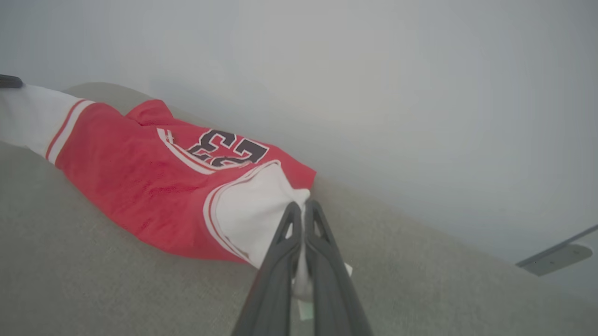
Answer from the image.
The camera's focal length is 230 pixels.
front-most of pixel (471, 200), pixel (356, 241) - pixel (356, 241)
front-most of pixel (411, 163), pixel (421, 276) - pixel (421, 276)
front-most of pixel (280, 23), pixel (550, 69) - pixel (550, 69)
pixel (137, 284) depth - 0.222 m
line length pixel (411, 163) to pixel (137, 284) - 0.406 m
